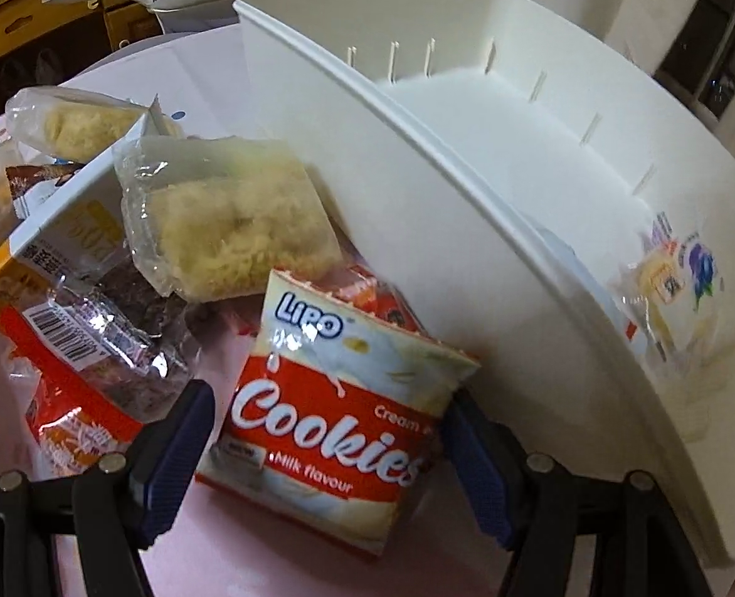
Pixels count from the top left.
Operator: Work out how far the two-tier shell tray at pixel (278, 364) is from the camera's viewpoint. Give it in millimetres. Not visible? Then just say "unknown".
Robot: unknown
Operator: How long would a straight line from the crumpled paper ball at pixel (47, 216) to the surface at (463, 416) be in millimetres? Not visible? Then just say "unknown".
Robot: unknown
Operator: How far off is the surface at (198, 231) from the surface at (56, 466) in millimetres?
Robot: ~101 millimetres
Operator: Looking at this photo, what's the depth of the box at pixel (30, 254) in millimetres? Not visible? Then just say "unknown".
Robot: ~106 millimetres
